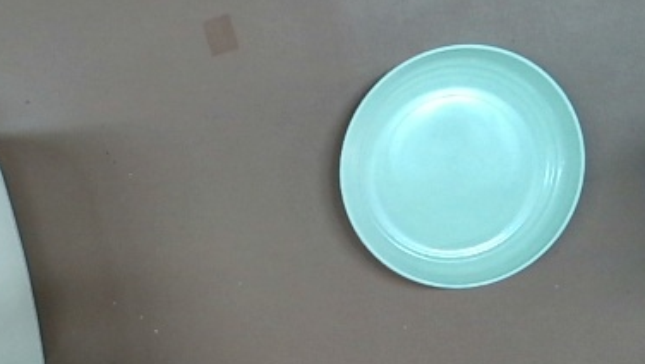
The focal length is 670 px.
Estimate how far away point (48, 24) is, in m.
0.563
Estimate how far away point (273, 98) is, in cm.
56.4
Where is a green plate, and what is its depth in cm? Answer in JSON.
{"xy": [465, 146], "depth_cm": 55.6}
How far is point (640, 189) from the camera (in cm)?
56.0
